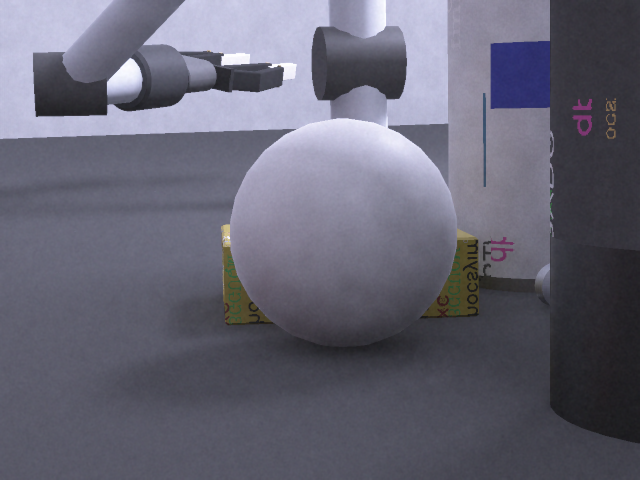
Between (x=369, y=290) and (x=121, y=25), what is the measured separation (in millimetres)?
693

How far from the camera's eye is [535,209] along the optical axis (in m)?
0.43

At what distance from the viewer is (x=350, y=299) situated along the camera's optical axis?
0.32m

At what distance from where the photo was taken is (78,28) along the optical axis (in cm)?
391.8

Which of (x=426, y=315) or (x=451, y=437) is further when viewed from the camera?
(x=426, y=315)

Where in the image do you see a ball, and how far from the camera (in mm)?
(343, 232), 313 mm

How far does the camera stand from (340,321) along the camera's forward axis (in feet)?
1.06

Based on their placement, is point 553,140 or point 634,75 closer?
point 634,75

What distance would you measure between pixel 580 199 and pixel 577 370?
0.04 metres

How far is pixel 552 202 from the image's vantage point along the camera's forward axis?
266 mm

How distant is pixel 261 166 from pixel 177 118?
395.6 cm

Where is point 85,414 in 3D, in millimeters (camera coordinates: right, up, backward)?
(-55, -41, -275)

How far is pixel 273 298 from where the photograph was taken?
32.7 centimetres

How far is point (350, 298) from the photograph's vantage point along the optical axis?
319mm

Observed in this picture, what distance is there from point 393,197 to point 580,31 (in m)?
0.09

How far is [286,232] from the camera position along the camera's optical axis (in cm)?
31.7

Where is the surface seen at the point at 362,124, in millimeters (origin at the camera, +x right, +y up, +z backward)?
(12, 33, -334)

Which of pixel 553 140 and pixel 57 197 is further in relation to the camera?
pixel 57 197
